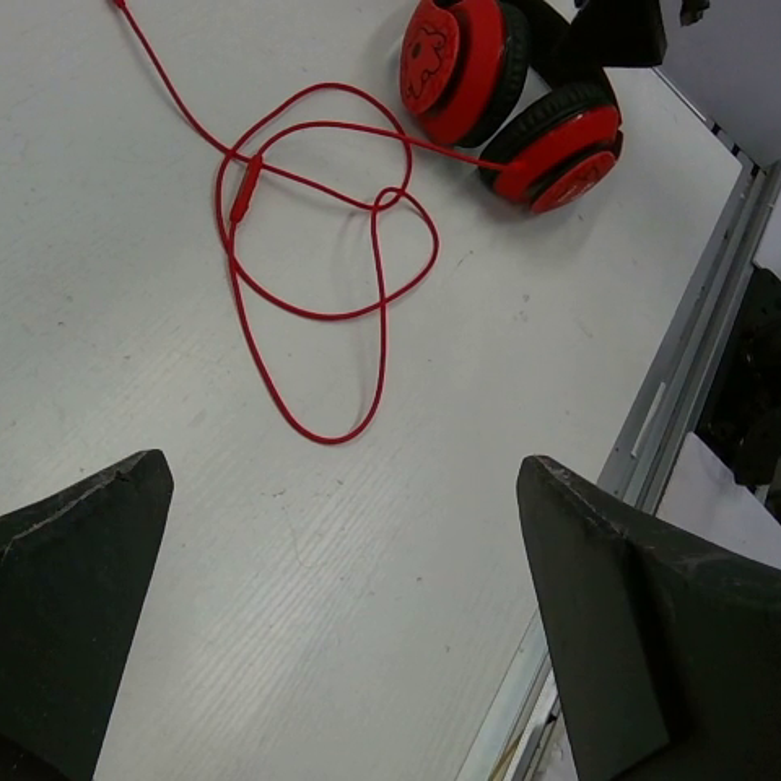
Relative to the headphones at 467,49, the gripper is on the left.
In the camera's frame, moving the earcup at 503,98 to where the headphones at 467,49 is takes 22 mm left, 26 mm up and 6 mm back.
